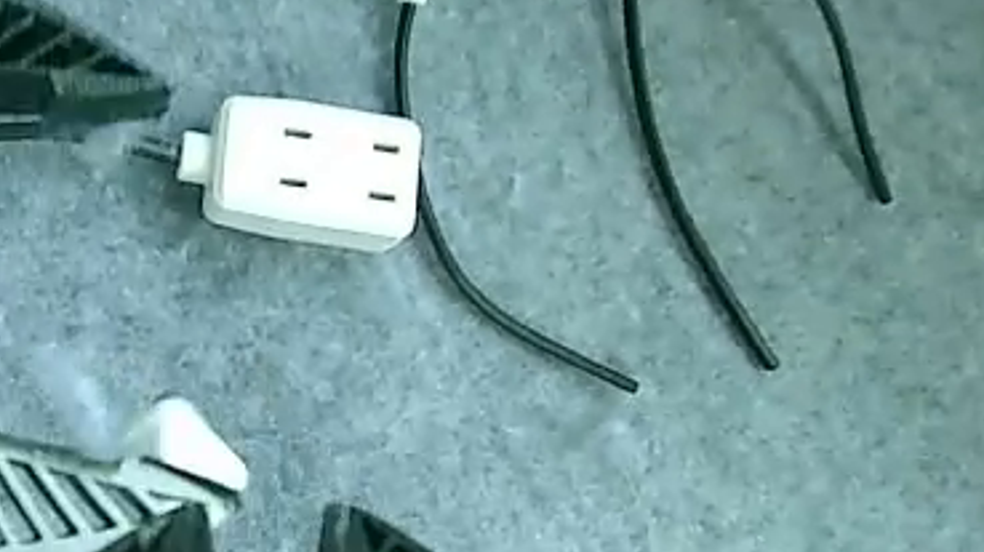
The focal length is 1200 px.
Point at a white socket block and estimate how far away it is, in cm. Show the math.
Pixel: (310, 172)
Edges: (178, 154), (416, 188)
Apparent size = sqrt((416 - 178)**2 + (188 - 154)**2) = 240 px
Physical size ~ 5.7 cm
Distance = focal length * physical size / apparent size = 1200 * 5.7 / 240 = 28.5 cm
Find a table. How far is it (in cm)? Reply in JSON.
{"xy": [929, 484], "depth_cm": 34.8}
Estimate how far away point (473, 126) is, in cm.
31.5
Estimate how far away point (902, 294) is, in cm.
34.8
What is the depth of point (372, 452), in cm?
30.4
